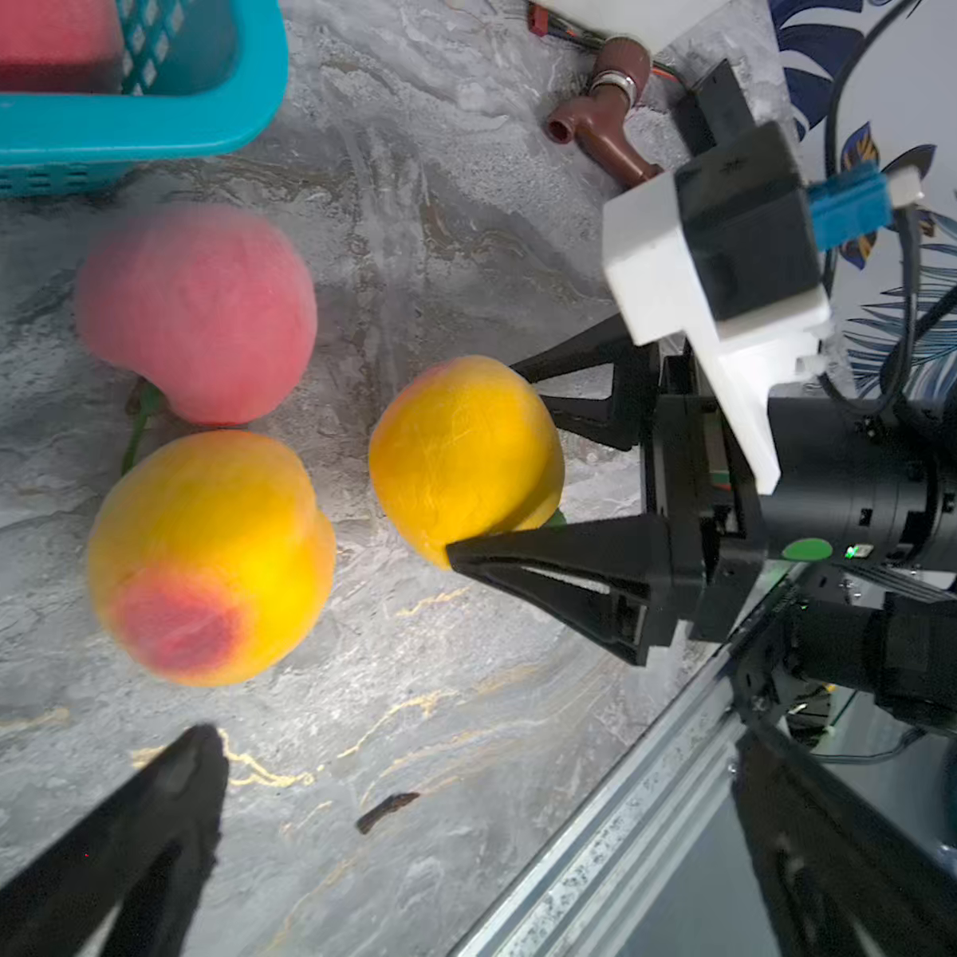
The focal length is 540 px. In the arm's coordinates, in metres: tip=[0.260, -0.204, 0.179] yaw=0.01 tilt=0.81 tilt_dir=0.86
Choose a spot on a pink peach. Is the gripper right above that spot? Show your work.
Pink peach: at (194, 313)
Going straight down, the gripper lands at: (303, 638)
Offset right in the picture ≈ -0.040 m
Offset up in the picture ≈ 0.098 m
Picture right, in the arm's axes = (cos(yaw), sin(yaw)) = (cos(0.01), sin(0.01)) = (1.000, 0.010)
Picture up, in the arm's axes = (-sin(yaw), cos(yaw)) = (-0.010, 1.000)
Move = offset right * picture right + offset up * picture up = -0.040 * (1.000, 0.010) + 0.098 * (-0.010, 1.000) = (-0.041, 0.098) m
Goal = tip + move = (0.260, -0.204) + (-0.041, 0.098) = (0.219, -0.106) m
Distance to move = sqrt((-0.041)^2 + 0.098^2) = 0.106 m
Lined up (within 0.02 m)? 0.106 >= 0.02, so no
